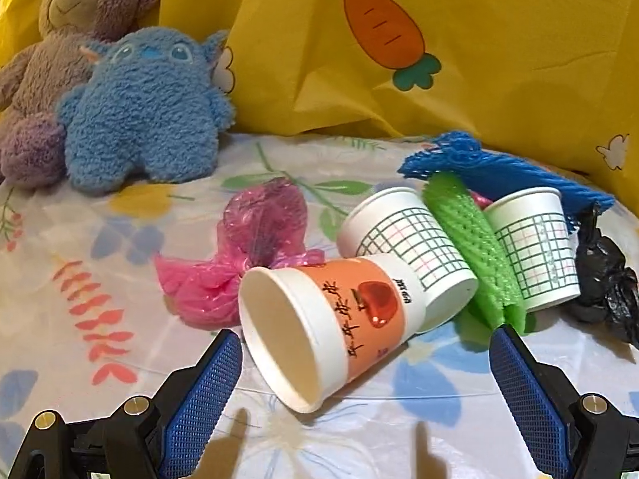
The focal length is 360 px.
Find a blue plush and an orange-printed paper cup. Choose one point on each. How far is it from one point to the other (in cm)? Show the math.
Blue plush: pixel (149, 113), depth ≈ 27.9 cm
Orange-printed paper cup: pixel (316, 326), depth ≈ 13.7 cm
Offset in the image plane ≈ 23.9 cm
Depth offset = 27.9 - 13.7 = 14.2 cm
Straight-line distance = √(offset in the image plane² + depth offset²) = √(23.9² + 14.2²) = 27.8 cm
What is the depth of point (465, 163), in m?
0.223
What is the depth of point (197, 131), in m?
0.309
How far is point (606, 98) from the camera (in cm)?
34.2
